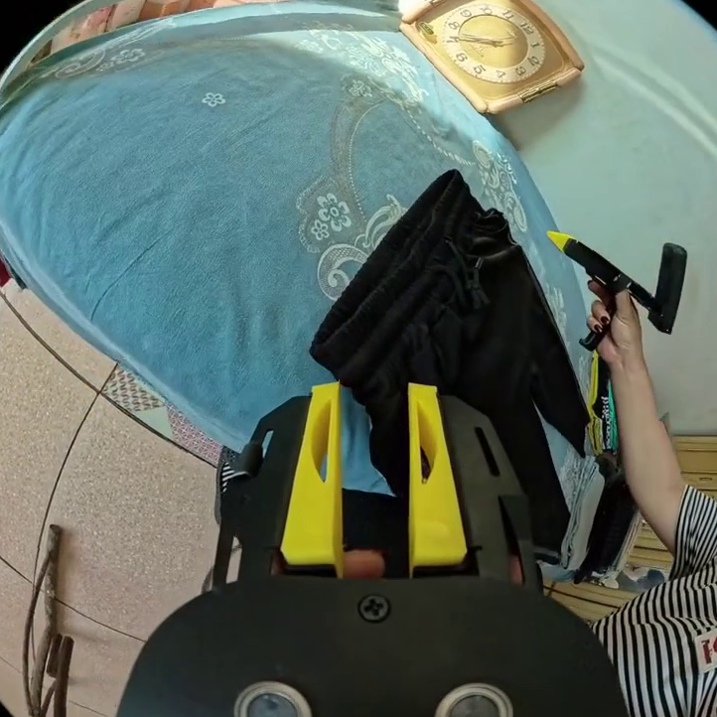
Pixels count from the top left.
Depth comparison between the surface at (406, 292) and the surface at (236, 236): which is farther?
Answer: The surface at (406, 292)
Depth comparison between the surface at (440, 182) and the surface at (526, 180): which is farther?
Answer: The surface at (526, 180)
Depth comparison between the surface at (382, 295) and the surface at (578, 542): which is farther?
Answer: The surface at (578, 542)
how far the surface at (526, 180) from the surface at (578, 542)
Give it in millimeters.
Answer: 1319 millimetres
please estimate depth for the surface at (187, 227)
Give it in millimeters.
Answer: 181 millimetres
